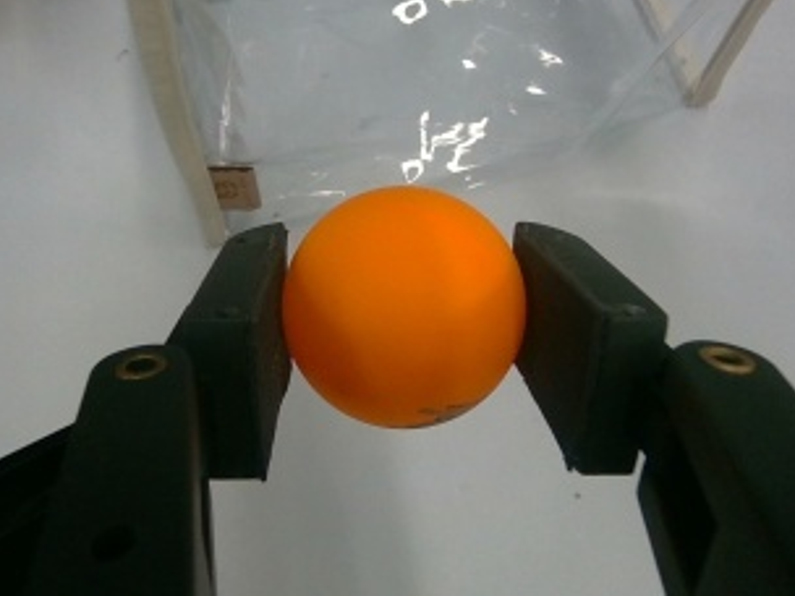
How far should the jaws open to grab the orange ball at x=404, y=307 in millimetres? 41 mm, roughly.
